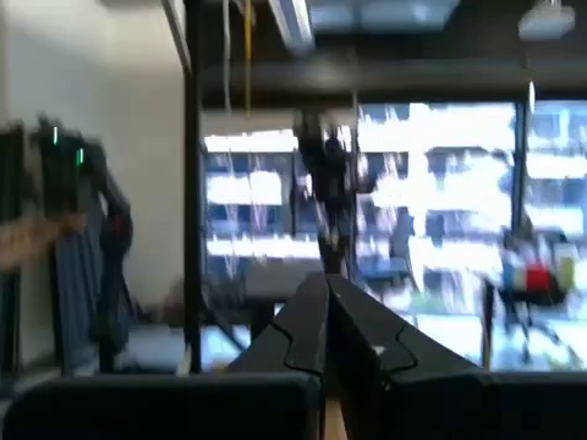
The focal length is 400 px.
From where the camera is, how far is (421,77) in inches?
156.83

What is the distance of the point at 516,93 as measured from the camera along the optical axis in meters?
3.869

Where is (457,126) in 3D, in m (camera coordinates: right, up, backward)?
(1.680, 0.955, -4.037)

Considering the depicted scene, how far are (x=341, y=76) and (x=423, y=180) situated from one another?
4.477ft

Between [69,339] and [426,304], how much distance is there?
3.243 metres

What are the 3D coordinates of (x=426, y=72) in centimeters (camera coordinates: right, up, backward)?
(133.4, 148.1, -397.4)

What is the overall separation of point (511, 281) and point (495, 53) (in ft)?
8.203

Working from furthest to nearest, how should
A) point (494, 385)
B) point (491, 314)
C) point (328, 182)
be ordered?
point (491, 314), point (328, 182), point (494, 385)

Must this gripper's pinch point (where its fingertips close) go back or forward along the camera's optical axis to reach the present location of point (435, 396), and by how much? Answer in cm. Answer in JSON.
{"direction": "back", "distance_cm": 6.5}

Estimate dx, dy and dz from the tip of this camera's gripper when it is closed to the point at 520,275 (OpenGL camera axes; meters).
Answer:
(1.423, -0.333, -2.377)

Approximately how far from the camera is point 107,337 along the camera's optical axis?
1.071 m

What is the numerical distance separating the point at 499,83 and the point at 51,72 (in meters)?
4.074

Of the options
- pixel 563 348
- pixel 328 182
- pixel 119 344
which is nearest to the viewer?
pixel 328 182

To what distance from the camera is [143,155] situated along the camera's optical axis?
13.099 ft

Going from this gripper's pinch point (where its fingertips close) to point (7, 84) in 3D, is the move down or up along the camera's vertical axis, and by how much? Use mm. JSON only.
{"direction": "up", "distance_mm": 1020}

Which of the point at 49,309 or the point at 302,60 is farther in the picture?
the point at 302,60

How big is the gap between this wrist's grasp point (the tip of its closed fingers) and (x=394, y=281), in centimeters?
395.1

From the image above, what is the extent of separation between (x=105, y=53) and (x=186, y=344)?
366.1 cm

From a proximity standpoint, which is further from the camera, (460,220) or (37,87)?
(460,220)

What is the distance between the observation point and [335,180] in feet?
2.544

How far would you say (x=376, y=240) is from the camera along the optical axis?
13.552 feet

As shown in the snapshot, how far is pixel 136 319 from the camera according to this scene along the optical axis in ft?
13.232

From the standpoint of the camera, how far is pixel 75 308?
3.125m

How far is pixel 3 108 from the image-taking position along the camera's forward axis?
115.46 inches

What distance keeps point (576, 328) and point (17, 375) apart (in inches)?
188.52

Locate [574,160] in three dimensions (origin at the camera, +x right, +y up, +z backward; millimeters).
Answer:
(2746, 580, -3841)

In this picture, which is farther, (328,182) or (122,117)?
(122,117)
